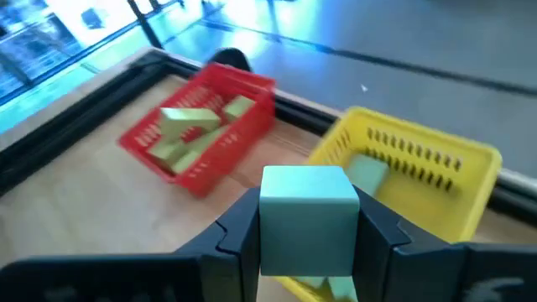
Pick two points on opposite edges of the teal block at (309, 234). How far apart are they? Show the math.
Physical size ≈ 3.7 cm
Opposite edges: (309, 166), (309, 275)
Apparent size = 275 - 166 = 109 px
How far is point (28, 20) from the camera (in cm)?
244.3
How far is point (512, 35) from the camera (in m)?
1.695
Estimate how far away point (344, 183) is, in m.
0.089
